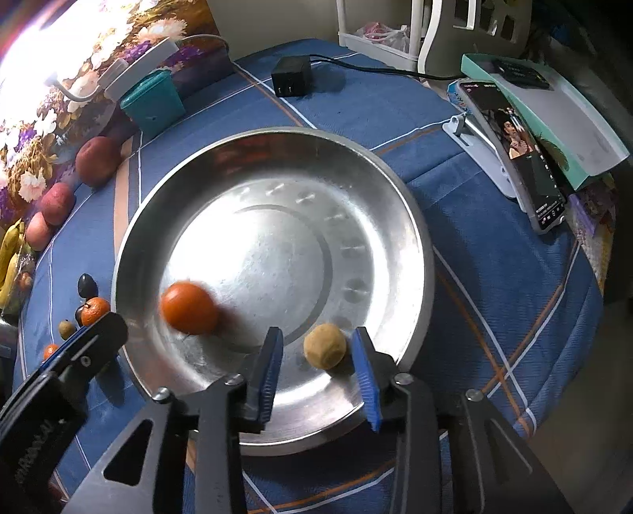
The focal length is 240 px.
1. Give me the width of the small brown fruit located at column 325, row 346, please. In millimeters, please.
27 mm
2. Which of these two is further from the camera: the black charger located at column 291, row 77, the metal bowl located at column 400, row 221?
The black charger
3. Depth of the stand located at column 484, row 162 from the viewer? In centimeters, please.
18.5 cm
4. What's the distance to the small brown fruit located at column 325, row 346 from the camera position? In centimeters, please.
13.1 cm
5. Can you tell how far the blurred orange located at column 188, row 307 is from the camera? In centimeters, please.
13.9 cm
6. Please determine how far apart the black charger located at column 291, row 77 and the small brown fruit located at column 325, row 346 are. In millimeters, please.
287 mm
